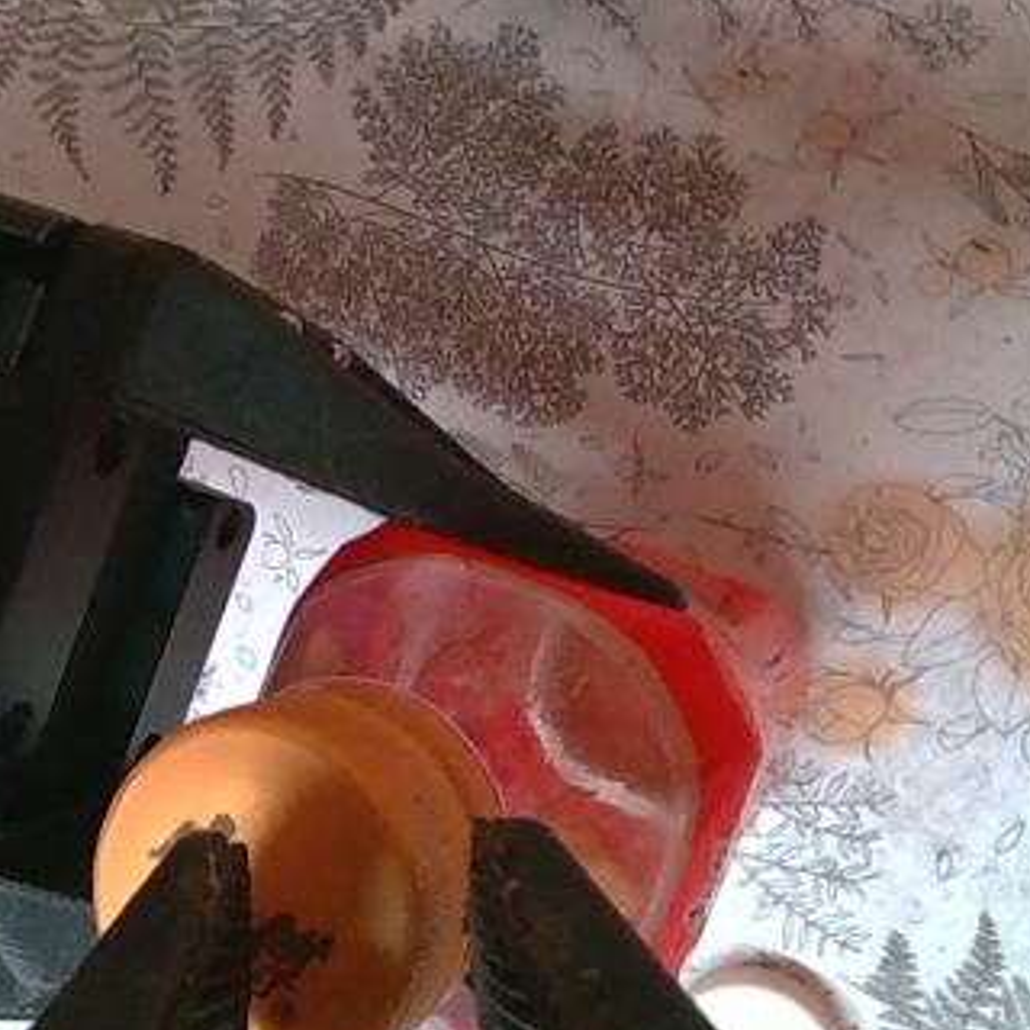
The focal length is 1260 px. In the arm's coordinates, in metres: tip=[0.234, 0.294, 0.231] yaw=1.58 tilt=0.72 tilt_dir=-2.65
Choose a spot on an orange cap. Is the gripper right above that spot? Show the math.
Orange cap: pixel (349, 793)
Spot straight below the gripper: (362, 885)
Gap right in the image ≈ 0.000 m
Gap up in the image ≈ 0.007 m
Image right, in the arm's axes = (cos(yaw), sin(yaw)) = (cos(1.58), sin(1.58)) = (-0.009, 1.000)
Image up, in the arm's axes = (-sin(yaw), cos(yaw)) = (-1.000, -0.009)
Move = gap right · image right + gap up · image up = 0.000 · (-0.009, 1.000) + 0.007 · (-1.000, -0.009) = (-0.007, 0.000) m
New position = tip + move = (0.234, 0.294) + (-0.007, 0.000) = (0.227, 0.294) m
Length of the move = √((-0.007)² + 0.000²) = 0.007 m
Lined up (within 0.02 m)? 0.007 < 0.02, so yes
